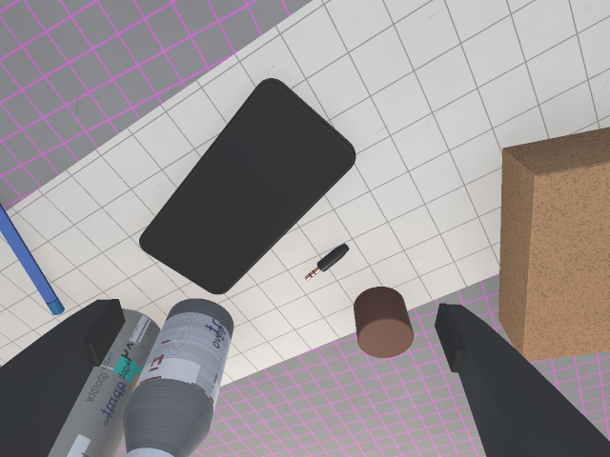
The pencil at x=29, y=263 is at a depth of twenty-seven centimetres.
As far as I can tell, the plug at x=329, y=260 is twenty-six centimetres from the camera.
A straight line from the plug at x=329, y=260 to the can at x=108, y=393 would be sixteen centimetres long.
The distance from the camera to the cylinder at x=382, y=323 comes out to twenty-six centimetres.
